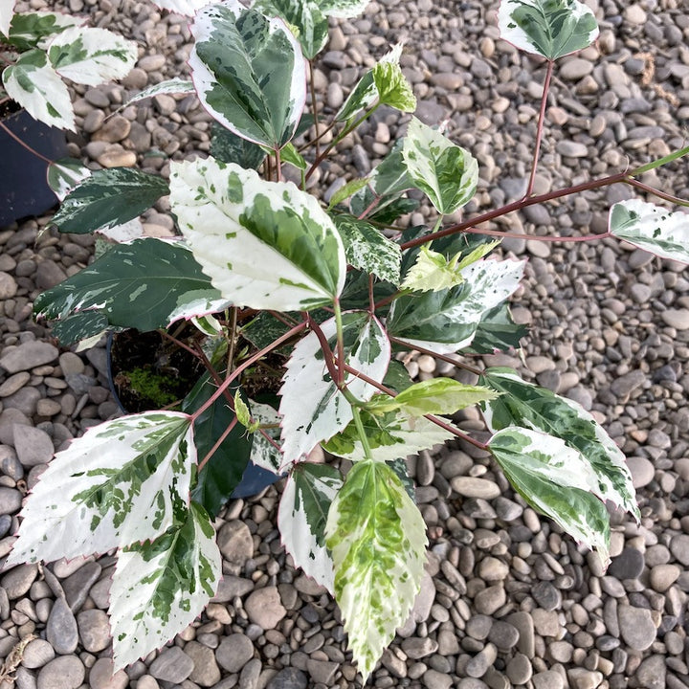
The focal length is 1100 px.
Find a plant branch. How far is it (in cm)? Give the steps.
Position in the image: (540, 128)
Endpoints: (527, 197), (551, 60)
Size in the image = sqrt((551 - 527)^2 + (197 - 60)^2) = 139 px
Actual size: about 7.7 cm
Depth = focal length * actual size / size in the image = 1100 * 7.7 / 139 = 60.9 cm
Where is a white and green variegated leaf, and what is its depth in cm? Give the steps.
Position in the image: (375, 557)
Endpoints: (364, 681), (375, 461)
Size in the image = sqrt((375 - 364)^2 + (681 - 461)^2) = 220 px
Actual size: about 9.6 cm
Depth = focal length * actual size / size in the image = 1100 * 9.6 / 220 = 48.0 cm
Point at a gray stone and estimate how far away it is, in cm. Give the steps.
Position in the image: (62, 628)
Endpoints: (59, 597), (65, 654)
Size in the image = sqrt((65 - 59)^2 + (654 - 597)^2) = 57 px
Actual size: about 3.7 cm
Depth = focal length * actual size / size in the image = 1100 * 3.7 / 57 = 71.4 cm
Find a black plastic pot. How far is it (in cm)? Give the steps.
Position in the image: (251, 471)
Endpoints: (107, 367), (264, 488)
Size in the image = sqrt((264 - 107)^2 + (488 - 367)^2) = 198 px
Actual size: about 13.9 cm
Depth = focal length * actual size / size in the image = 1100 * 13.9 / 198 = 77.2 cm
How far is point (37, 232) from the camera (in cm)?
90.8
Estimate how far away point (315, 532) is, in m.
0.626
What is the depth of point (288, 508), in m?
0.634
